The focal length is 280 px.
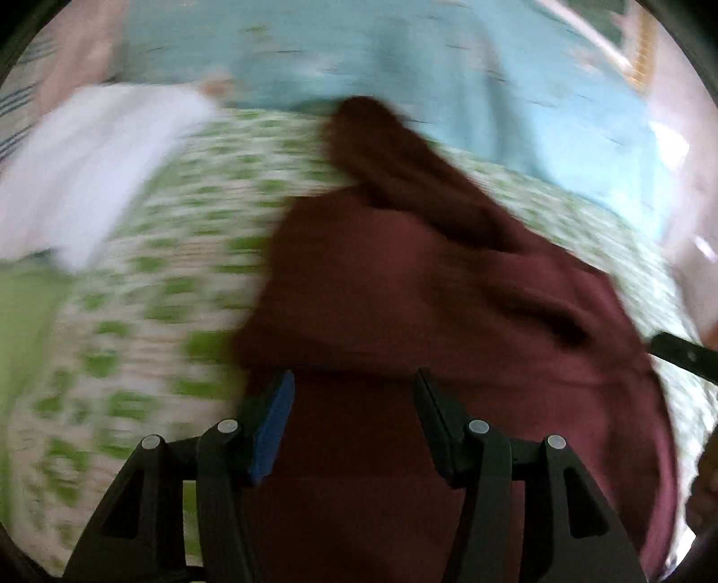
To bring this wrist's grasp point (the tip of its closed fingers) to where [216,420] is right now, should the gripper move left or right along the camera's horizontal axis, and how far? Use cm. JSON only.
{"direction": "left", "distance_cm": 7.5}

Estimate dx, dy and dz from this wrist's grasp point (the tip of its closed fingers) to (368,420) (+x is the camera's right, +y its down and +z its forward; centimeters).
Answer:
(0.8, 2.8, 0.6)

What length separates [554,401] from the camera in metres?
0.16

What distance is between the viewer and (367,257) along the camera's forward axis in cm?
20.2

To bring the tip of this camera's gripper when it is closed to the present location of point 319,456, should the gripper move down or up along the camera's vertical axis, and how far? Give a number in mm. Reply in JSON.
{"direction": "down", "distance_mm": 43}

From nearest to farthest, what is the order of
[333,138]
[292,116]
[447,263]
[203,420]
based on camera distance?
[203,420] → [447,263] → [333,138] → [292,116]

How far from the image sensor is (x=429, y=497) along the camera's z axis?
11.3 cm

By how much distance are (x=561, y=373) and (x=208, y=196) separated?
0.37 m

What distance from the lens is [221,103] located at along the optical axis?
32.2 cm

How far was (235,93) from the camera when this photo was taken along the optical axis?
0.32 meters

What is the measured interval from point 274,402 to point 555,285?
271mm

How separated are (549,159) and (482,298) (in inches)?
16.44

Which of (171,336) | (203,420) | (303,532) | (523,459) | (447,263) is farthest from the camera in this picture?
(447,263)

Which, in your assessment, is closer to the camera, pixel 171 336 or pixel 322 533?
pixel 322 533

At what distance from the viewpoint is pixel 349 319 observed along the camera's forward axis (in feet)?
0.55

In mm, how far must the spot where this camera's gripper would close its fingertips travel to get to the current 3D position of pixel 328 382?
23

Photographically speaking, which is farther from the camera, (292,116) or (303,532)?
(292,116)

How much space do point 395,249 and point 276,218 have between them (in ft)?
0.37

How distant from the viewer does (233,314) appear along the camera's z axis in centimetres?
17.2

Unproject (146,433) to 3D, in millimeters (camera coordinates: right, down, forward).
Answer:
(-116, 74, 110)

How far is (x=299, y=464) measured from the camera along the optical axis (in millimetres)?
119

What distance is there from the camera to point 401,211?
0.25 meters

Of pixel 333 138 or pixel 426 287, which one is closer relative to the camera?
pixel 426 287

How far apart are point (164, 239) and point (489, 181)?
42.0 centimetres

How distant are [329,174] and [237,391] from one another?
249 mm

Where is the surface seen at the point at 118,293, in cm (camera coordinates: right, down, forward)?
(-18.2, -0.6, 15.8)

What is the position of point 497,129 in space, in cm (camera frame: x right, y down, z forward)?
(24.2, -28.9, 35.5)
